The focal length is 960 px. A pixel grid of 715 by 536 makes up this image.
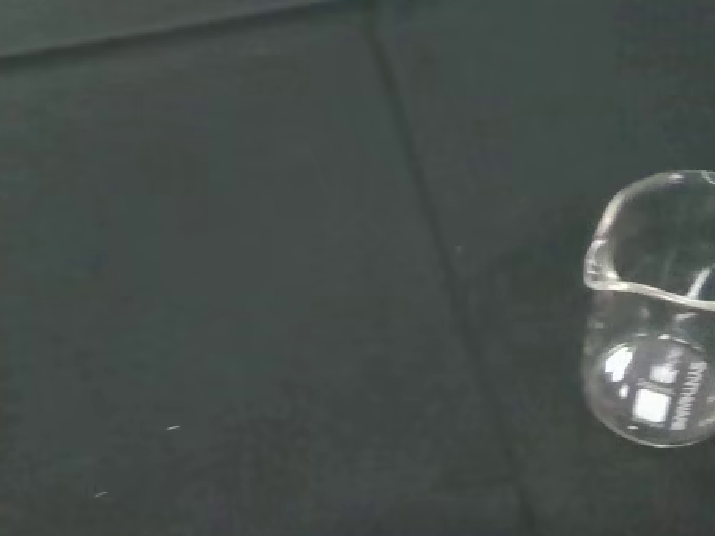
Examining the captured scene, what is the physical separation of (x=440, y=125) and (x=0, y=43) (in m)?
0.30

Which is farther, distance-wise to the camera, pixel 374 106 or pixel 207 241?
pixel 374 106

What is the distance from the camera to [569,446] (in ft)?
1.34

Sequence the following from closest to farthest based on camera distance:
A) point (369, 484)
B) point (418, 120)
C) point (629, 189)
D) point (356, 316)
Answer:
point (629, 189) → point (369, 484) → point (356, 316) → point (418, 120)

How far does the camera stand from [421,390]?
0.43 metres

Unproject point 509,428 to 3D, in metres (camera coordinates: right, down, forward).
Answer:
(0.065, 0.069, 0.416)

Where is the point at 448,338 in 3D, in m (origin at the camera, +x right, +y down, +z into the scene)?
(0.042, 0.033, 0.448)

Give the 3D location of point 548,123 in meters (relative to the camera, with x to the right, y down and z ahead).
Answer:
(0.105, -0.080, 0.539)

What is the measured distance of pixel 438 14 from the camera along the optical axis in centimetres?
61.1

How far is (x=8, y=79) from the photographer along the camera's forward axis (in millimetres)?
598

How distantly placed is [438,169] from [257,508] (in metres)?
0.21

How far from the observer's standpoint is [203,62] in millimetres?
596

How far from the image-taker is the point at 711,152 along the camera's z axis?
51.6 cm

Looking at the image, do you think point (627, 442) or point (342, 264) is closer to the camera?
point (627, 442)

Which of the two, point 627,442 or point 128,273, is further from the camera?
point 128,273

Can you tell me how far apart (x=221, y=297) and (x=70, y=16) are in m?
0.28

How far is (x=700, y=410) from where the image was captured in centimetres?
38.5

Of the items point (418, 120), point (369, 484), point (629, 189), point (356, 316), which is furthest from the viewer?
point (418, 120)

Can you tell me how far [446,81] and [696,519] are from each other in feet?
0.95

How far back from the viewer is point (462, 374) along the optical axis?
43.5cm

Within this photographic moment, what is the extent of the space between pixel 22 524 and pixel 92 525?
3.0 centimetres

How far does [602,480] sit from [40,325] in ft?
0.89

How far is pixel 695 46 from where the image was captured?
0.57 m
